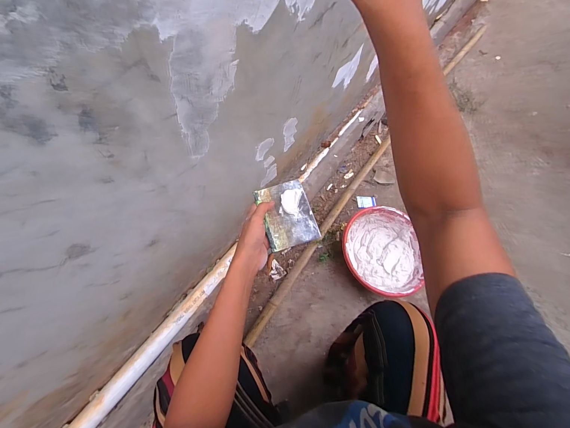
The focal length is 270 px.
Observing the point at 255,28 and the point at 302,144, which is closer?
the point at 255,28

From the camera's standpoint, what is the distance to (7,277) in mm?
265

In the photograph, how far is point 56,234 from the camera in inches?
11.05

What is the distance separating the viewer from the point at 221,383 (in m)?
0.34

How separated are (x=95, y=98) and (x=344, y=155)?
80.2 cm

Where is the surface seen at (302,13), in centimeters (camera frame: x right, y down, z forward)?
(2.5, -29.8, 40.1)

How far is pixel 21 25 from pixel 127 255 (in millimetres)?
302

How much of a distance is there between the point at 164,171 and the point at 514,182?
1.21 m

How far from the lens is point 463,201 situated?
257mm

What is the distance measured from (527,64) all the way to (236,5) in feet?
5.22

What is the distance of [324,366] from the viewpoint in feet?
2.30

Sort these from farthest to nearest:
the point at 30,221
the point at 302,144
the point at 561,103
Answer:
the point at 561,103 → the point at 302,144 → the point at 30,221

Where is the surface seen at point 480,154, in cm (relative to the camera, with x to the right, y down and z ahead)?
(78.9, -24.1, 109.1)

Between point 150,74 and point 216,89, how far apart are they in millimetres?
99

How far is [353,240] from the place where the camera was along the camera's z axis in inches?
33.32

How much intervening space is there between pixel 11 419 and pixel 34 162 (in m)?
0.45

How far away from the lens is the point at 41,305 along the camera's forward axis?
1.058 ft

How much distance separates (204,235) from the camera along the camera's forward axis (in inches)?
23.42

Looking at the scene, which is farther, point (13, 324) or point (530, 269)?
point (530, 269)

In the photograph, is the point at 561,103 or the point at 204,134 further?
the point at 561,103

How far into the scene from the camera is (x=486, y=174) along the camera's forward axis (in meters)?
1.05

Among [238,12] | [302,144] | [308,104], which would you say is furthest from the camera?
[302,144]

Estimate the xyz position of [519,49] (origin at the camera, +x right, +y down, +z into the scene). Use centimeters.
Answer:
(112.0, -78.4, 128.9)
